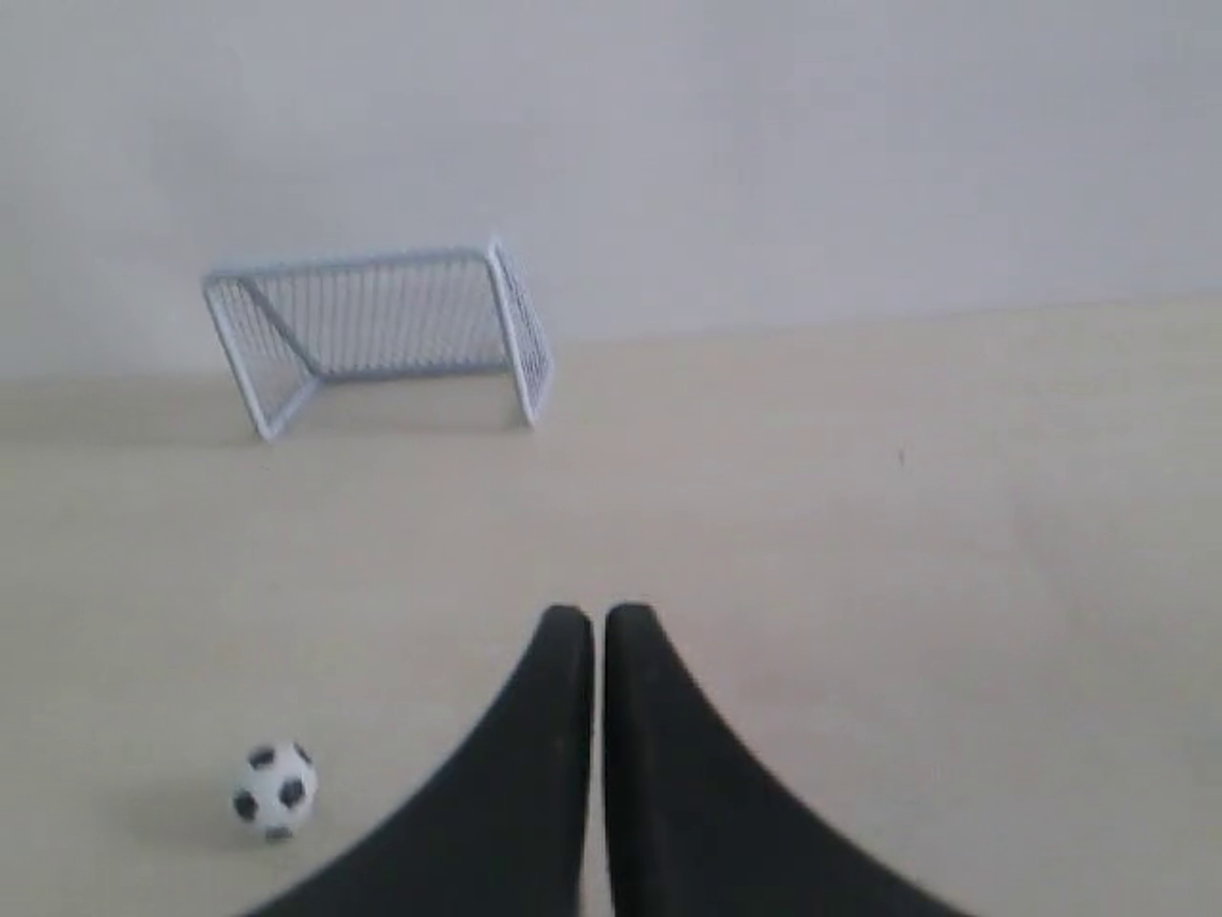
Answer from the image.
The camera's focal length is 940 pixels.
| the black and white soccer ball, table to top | 3.7 cm |
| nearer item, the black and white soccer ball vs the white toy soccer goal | the black and white soccer ball |
